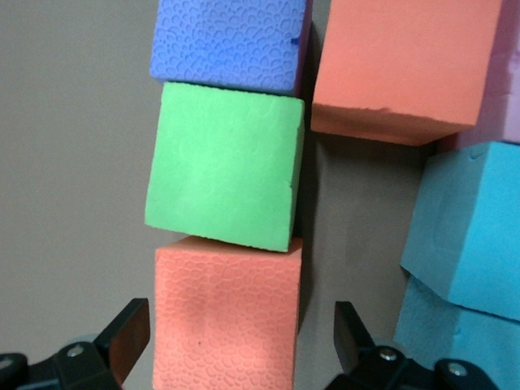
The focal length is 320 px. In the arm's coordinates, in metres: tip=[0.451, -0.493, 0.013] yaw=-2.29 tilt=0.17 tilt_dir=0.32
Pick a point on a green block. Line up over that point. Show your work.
Green block: pixel (224, 175)
Going straight down, the gripper lands at: (242, 317)
Offset right in the picture ~ 0.003 m
Offset up in the picture ~ 0.071 m
Picture right, in the arm's axes = (cos(yaw), sin(yaw)) = (cos(-2.29), sin(-2.29)) = (-0.659, -0.752)
Picture up, in the arm's axes = (-sin(yaw), cos(yaw)) = (0.752, -0.659)
Move = offset right * picture right + offset up * picture up = 0.003 * (-0.659, -0.752) + 0.071 * (0.752, -0.659) = (0.051, -0.049) m
Goal = tip + move = (0.451, -0.493) + (0.051, -0.049) = (0.502, -0.542) m
Length of the move = sqrt(0.051**2 + (-0.049)**2) = 0.071 m
Already lined up (within 0.02 m)? 0.071 >= 0.02, so no
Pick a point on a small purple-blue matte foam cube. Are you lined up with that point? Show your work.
Small purple-blue matte foam cube: pixel (244, 45)
Going straight down, the gripper lands at: (242, 317)
Offset right in the picture ~ 0.012 m
Offset up in the picture ~ 0.121 m
Picture right, in the arm's axes = (cos(yaw), sin(yaw)) = (cos(-2.29), sin(-2.29)) = (-0.659, -0.752)
Picture up, in the arm's axes = (-sin(yaw), cos(yaw)) = (0.752, -0.659)
Move = offset right * picture right + offset up * picture up = 0.012 * (-0.659, -0.752) + 0.121 * (0.752, -0.659) = (0.083, -0.089) m
Goal = tip + move = (0.451, -0.493) + (0.083, -0.089) = (0.534, -0.582) m
Length of the move = sqrt(0.083**2 + (-0.089)**2) = 0.122 m
Lined up (within 0.02 m)? 0.122 >= 0.02, so no
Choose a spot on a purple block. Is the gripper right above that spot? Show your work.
Purple block: pixel (499, 117)
Going straight down, the gripper lands at: (242, 317)
Offset right in the picture ~ 0.107 m
Offset up in the picture ~ 0.091 m
Picture right, in the arm's axes = (cos(yaw), sin(yaw)) = (cos(-2.29), sin(-2.29)) = (-0.659, -0.752)
Picture up, in the arm's axes = (-sin(yaw), cos(yaw)) = (0.752, -0.659)
Move = offset right * picture right + offset up * picture up = 0.107 * (-0.659, -0.752) + 0.091 * (0.752, -0.659) = (-0.002, -0.140) m
Goal = tip + move = (0.451, -0.493) + (-0.002, -0.140) = (0.449, -0.633) m
Length of the move = sqrt((-0.002)**2 + (-0.140)**2) = 0.140 m
Lined up (within 0.02 m)? 0.140 >= 0.02, so no
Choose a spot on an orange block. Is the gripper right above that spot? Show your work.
Orange block: pixel (403, 67)
Going straight down, the gripper lands at: (242, 317)
Offset right in the picture ~ 0.070 m
Offset up in the picture ~ 0.109 m
Picture right, in the arm's axes = (cos(yaw), sin(yaw)) = (cos(-2.29), sin(-2.29)) = (-0.659, -0.752)
Picture up, in the arm's axes = (-sin(yaw), cos(yaw)) = (0.752, -0.659)
Move = offset right * picture right + offset up * picture up = 0.070 * (-0.659, -0.752) + 0.109 * (0.752, -0.659) = (0.036, -0.124) m
Goal = tip + move = (0.451, -0.493) + (0.036, -0.124) = (0.487, -0.617) m
Length of the move = sqrt(0.036**2 + (-0.124)**2) = 0.129 m
Lined up (within 0.02 m)? 0.129 >= 0.02, so no
